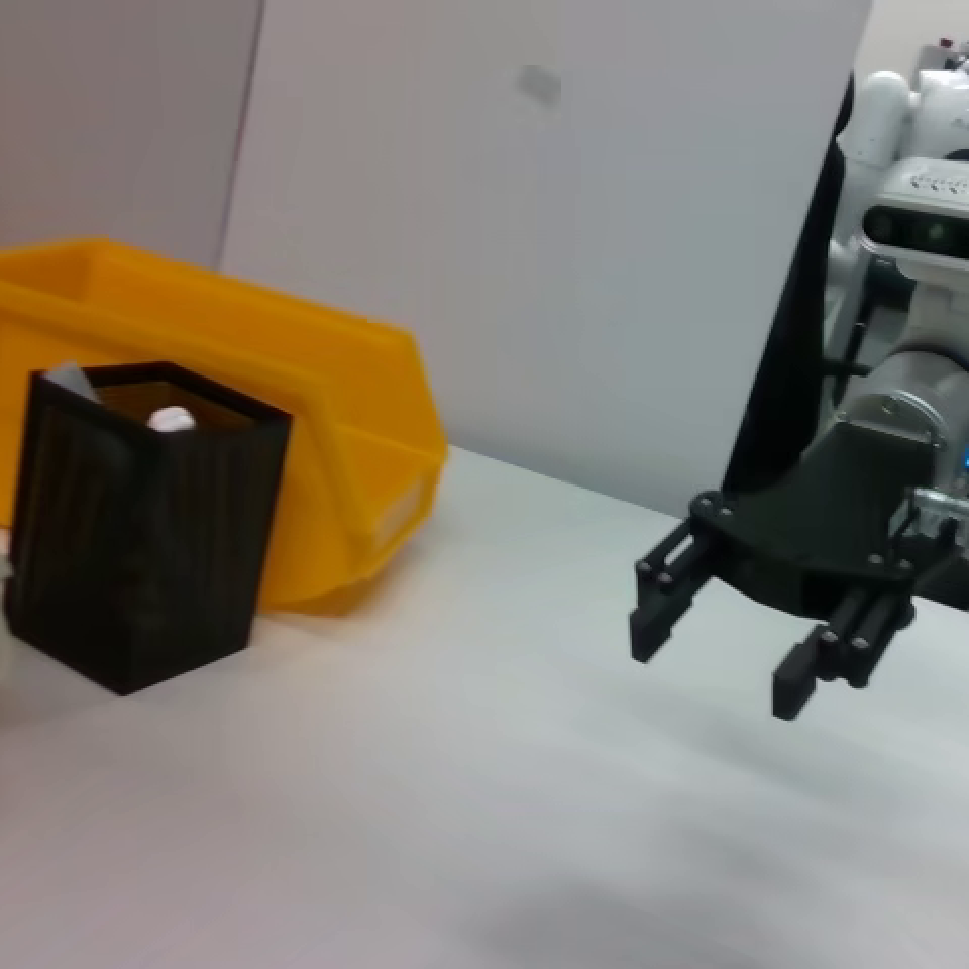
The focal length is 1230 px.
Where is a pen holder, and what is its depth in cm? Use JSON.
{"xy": [144, 525], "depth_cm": 46.0}
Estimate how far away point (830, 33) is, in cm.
82.7
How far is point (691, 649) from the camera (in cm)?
67.1
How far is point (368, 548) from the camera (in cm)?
56.1
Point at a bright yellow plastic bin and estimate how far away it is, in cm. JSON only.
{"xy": [354, 368], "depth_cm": 66.6}
